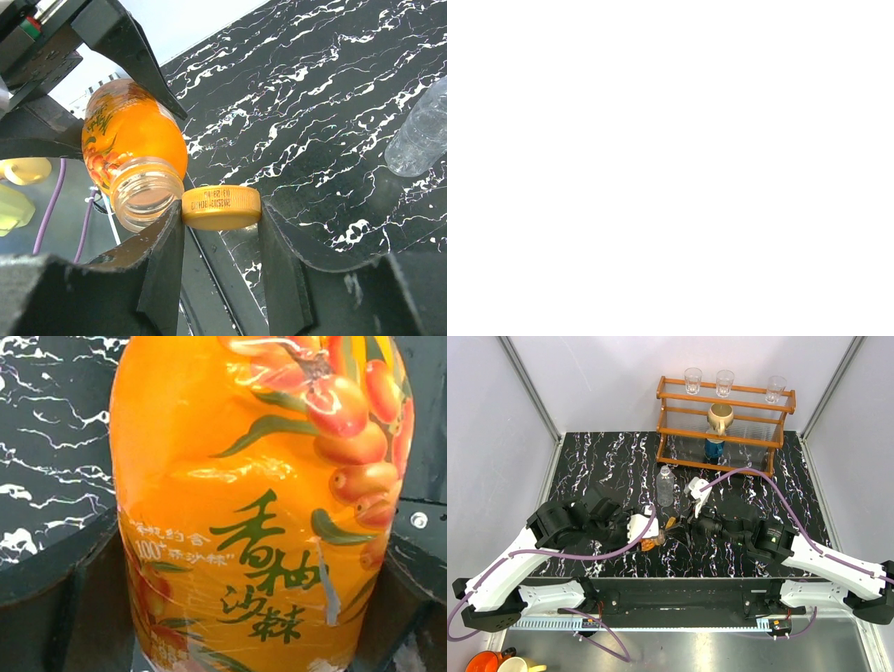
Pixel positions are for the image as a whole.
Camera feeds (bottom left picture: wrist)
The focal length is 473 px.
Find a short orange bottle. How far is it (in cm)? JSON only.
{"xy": [257, 475], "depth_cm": 8.0}
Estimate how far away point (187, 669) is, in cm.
10.6
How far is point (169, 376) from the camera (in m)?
0.079
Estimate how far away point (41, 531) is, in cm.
47.1
